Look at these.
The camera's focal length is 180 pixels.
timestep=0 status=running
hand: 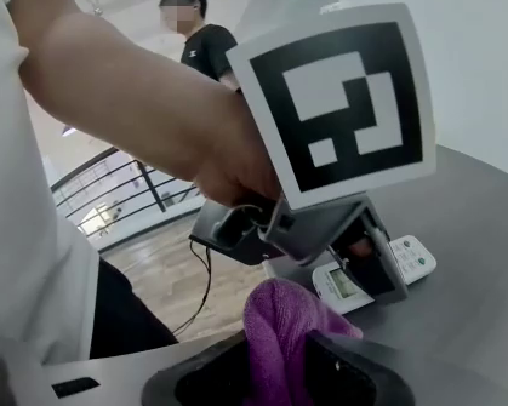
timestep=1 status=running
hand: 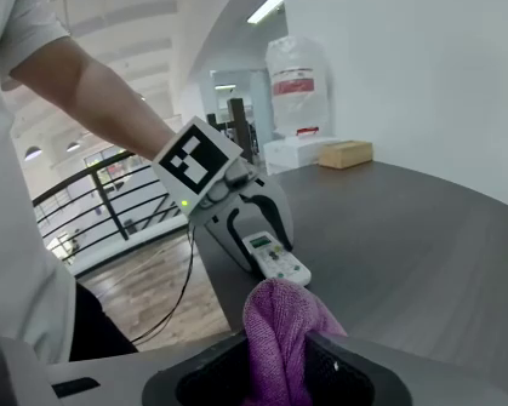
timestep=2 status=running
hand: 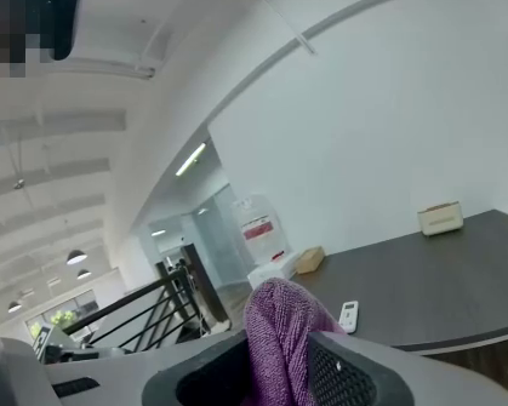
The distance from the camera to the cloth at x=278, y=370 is 0.071 metres.
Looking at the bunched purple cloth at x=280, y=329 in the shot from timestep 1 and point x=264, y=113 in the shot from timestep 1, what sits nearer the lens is the bunched purple cloth at x=280, y=329 in the shot from timestep 1.
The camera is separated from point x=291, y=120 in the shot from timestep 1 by 0.814 metres.
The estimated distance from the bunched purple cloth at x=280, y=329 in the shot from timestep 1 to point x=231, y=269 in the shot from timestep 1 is 0.190 metres.
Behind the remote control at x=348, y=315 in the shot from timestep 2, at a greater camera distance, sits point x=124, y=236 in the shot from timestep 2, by 3.667 metres.
